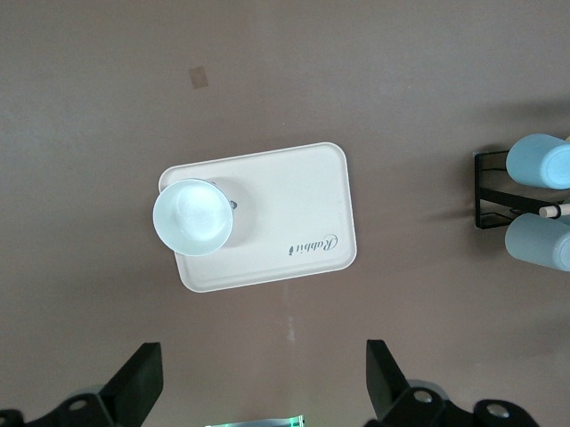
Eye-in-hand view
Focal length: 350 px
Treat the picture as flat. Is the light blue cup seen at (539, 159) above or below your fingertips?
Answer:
above
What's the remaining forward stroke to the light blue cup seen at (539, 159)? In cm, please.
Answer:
28.3 cm
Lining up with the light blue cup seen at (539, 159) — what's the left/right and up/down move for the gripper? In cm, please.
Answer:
right by 33.1 cm / up by 11.2 cm
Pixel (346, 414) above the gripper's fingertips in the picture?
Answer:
no
